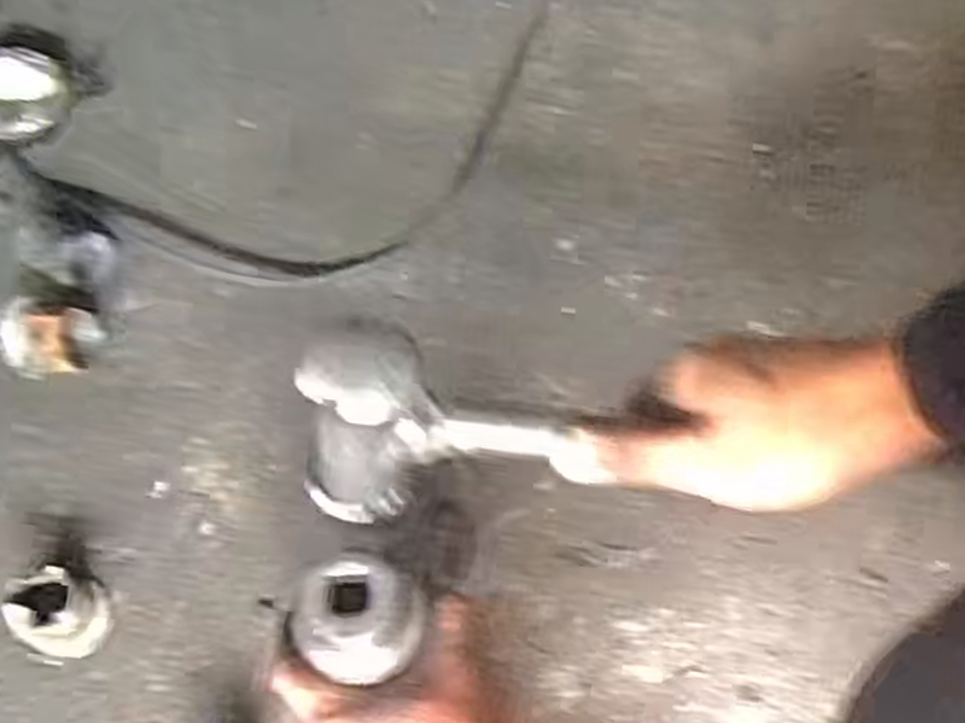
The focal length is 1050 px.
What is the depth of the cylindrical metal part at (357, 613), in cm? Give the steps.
Opposite edges: (284, 621), (428, 621)
Physical size ≈ 6.9 cm
Apparent size = 428 - 284 = 144 px
Distance = focal length × physical size / apparent size = 1050 × 6.9 / 144 = 50.3 cm
